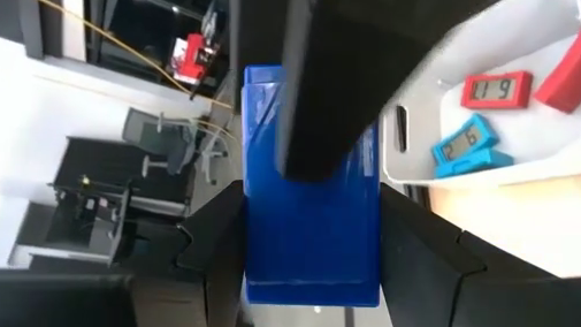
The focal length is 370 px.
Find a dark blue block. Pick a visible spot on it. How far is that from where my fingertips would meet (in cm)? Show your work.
Where the fingertips would meet: pixel (306, 198), depth: about 11.0 cm
Dark blue block: pixel (313, 204), depth: about 9.4 cm
Forward = object depth - fingertip depth = 9.4 - 11.0 = -1.6 cm
Right of the fingertips: about 0.0 cm
Down from the fingertips: about -0.1 cm
Total distance = sqrt(forward^2 + right^2 + down^2) = sqrt((-1.6)^2 + 0.0^2 + (-0.1)^2) = 1.6 cm
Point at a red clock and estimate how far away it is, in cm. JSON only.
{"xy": [497, 90], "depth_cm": 36.4}
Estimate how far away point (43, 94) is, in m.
4.10
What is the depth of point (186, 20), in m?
3.89
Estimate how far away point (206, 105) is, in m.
4.96
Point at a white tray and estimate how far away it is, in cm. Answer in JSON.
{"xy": [552, 166], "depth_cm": 27.8}
